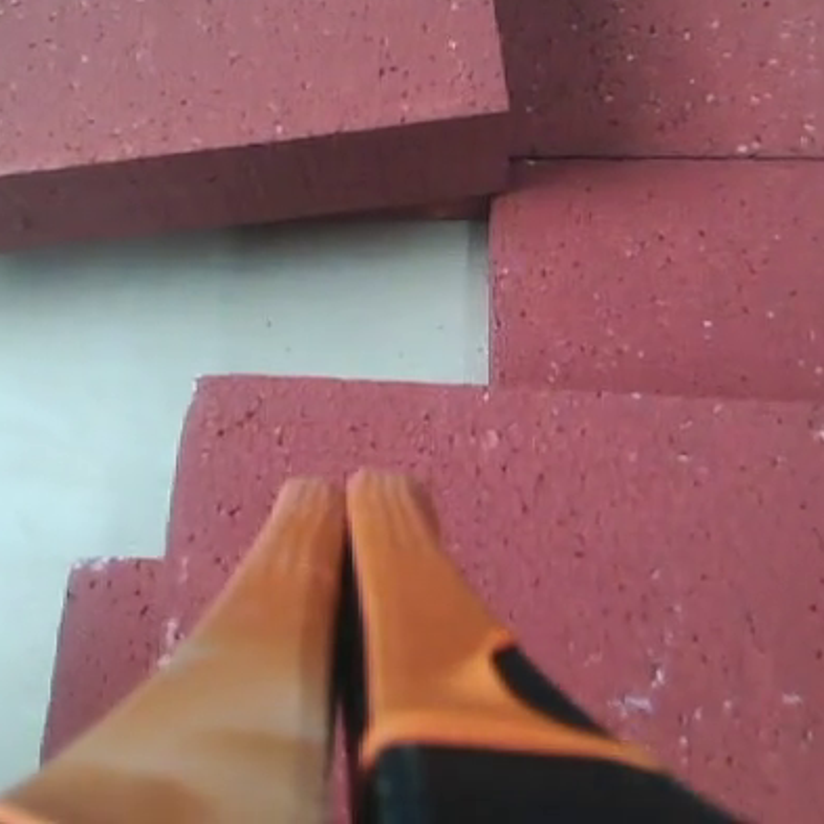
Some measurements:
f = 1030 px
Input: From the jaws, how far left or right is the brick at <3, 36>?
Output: Around 9.1 centimetres left.
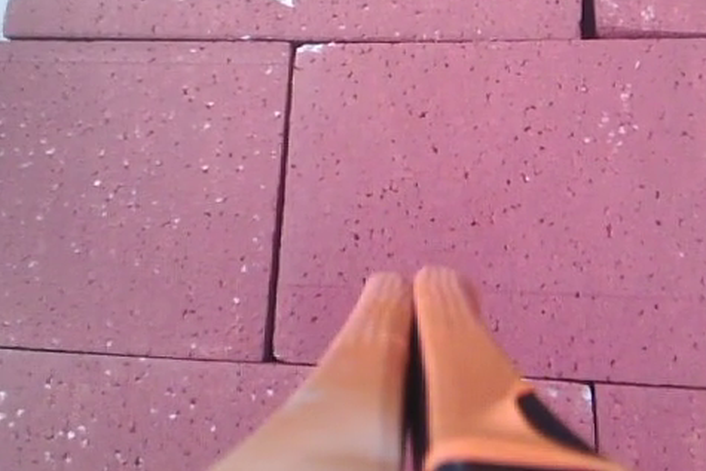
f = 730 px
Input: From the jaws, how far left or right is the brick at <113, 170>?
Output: Around 11.6 centimetres left.
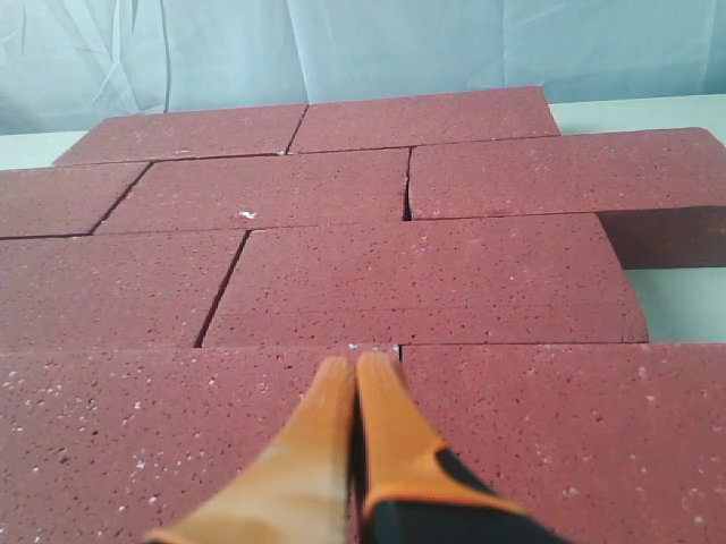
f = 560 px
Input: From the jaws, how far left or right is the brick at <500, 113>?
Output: Around 13.4 centimetres right.
